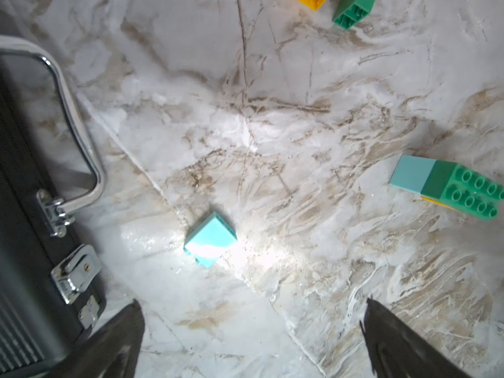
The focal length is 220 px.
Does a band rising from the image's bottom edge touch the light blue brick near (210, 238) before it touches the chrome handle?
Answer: yes
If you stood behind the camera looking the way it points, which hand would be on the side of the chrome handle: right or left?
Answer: left
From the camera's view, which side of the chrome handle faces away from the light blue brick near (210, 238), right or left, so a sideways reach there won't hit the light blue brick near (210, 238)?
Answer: left
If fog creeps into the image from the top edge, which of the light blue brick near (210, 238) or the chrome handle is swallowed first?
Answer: the chrome handle
